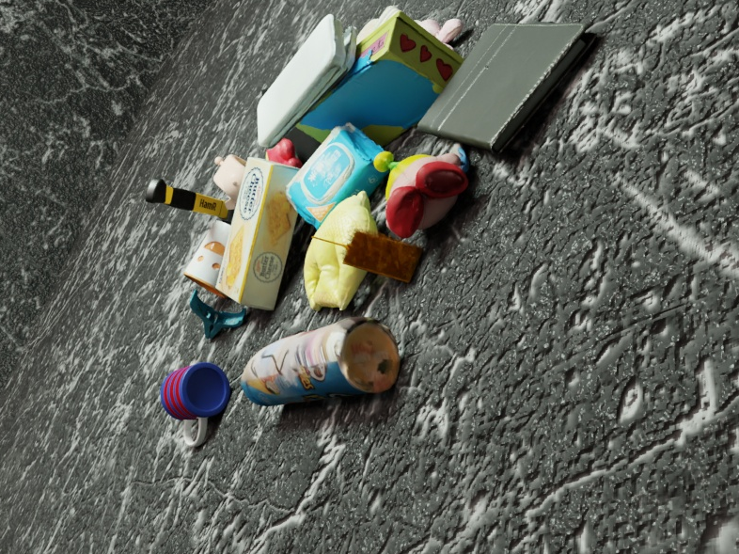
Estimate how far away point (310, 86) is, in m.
1.155
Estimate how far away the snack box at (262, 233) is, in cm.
125.7
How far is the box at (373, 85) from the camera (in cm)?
116.5
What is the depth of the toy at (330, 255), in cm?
107.0
